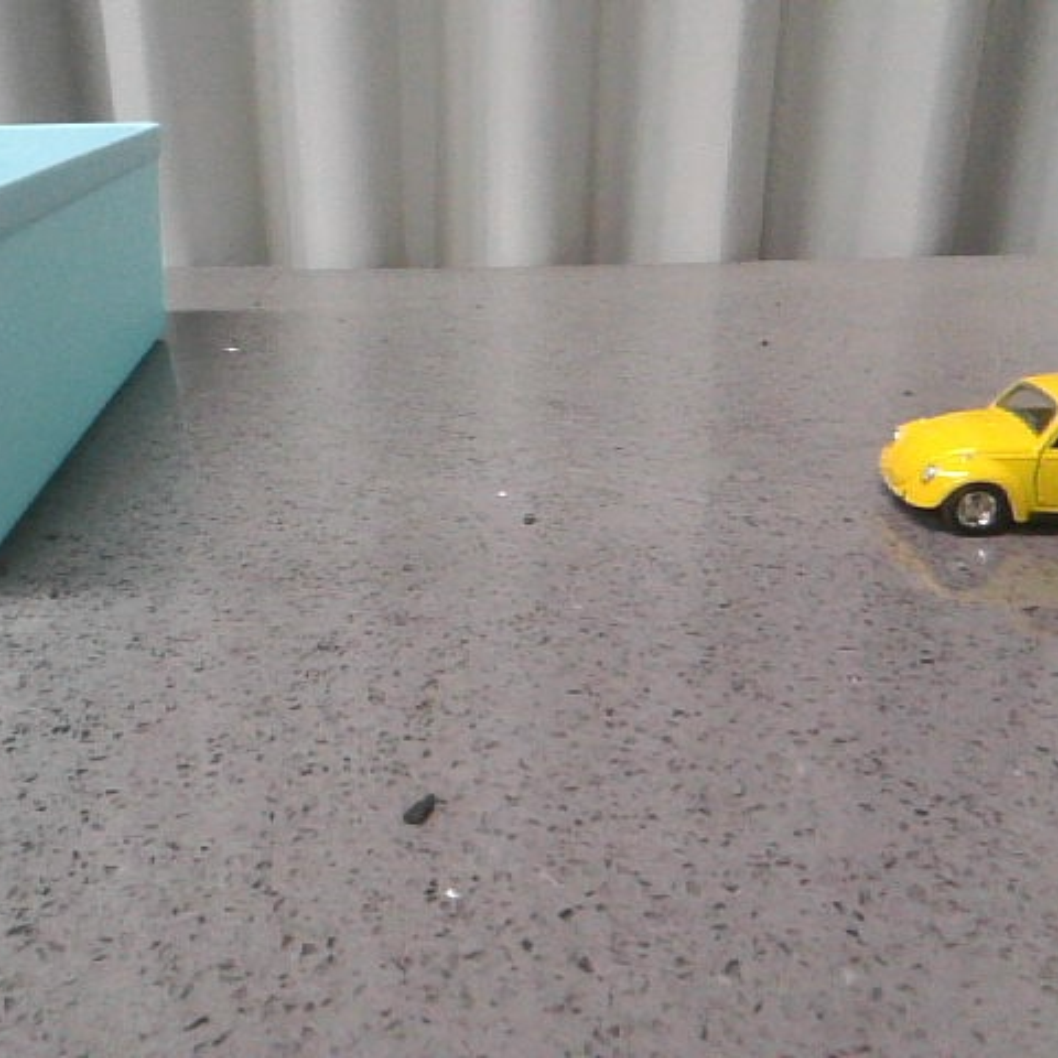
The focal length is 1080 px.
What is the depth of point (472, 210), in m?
0.757
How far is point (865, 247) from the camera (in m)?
0.731
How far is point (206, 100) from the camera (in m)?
0.726
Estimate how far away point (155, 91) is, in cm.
69.2
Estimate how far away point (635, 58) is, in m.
0.733
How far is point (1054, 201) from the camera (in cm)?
71.0
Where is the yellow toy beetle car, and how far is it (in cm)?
(1048, 441), 31.5 cm
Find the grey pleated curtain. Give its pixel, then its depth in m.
(296, 133), 0.710 m
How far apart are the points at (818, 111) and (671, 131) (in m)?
0.117
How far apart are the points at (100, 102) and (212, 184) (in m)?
0.127
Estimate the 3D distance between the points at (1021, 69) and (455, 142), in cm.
38.8
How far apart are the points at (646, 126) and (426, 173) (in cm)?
15.7
